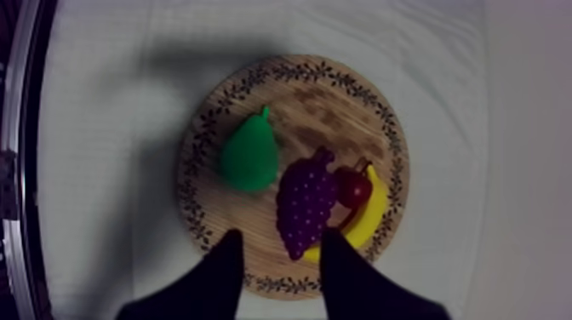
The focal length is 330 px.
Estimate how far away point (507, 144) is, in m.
0.486
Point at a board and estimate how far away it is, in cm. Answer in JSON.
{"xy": [324, 102], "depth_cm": 40.5}
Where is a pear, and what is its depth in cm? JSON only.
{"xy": [250, 157], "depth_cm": 33.6}
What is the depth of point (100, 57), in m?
0.313
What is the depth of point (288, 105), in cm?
39.2
